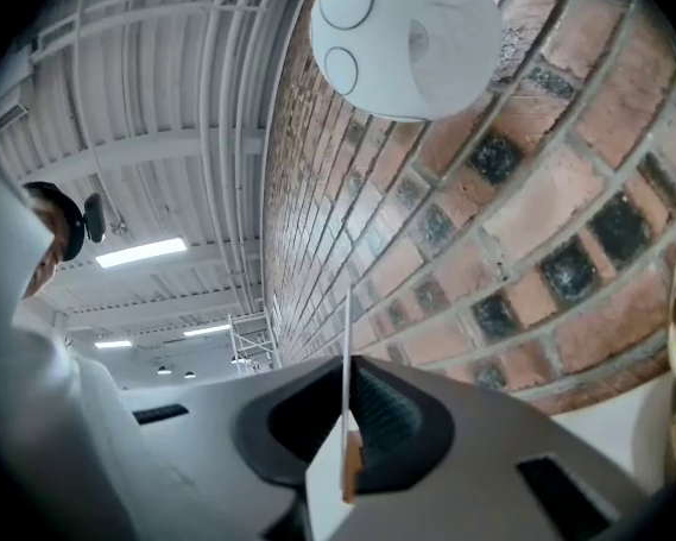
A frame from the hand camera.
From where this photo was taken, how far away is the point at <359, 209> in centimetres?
Maybe 32.2 centimeters.

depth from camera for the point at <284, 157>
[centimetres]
It's 75.1 centimeters away.

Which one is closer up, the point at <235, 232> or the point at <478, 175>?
It's the point at <478, 175>.

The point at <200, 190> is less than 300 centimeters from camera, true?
Yes.

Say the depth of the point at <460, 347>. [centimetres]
18.3 centimeters, roughly.

